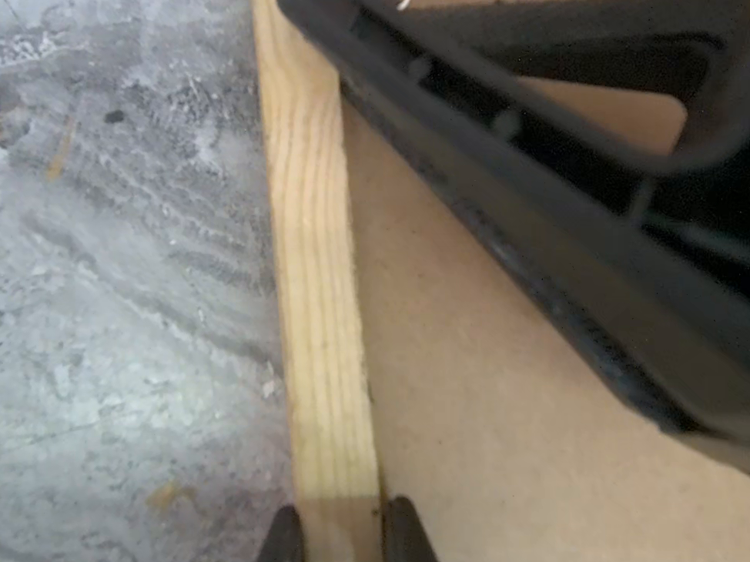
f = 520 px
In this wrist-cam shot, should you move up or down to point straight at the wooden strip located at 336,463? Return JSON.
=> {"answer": "up"}
